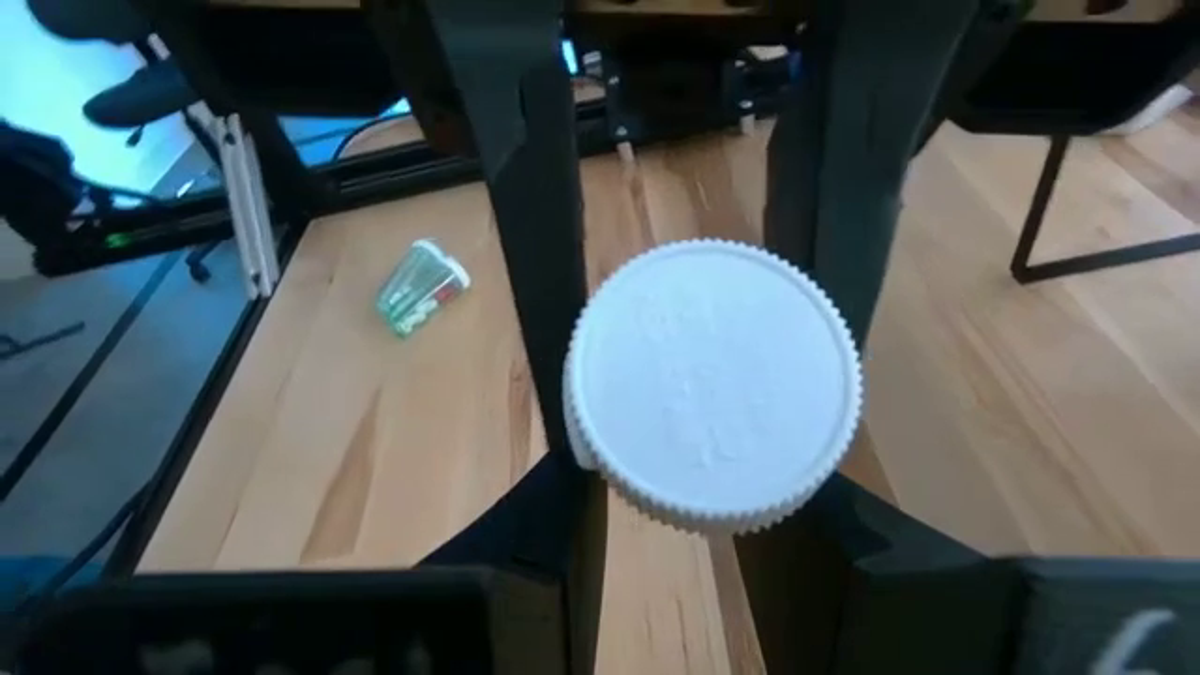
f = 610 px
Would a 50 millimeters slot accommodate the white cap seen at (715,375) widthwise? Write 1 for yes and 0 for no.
1
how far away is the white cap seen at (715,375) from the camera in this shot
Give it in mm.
68 millimeters
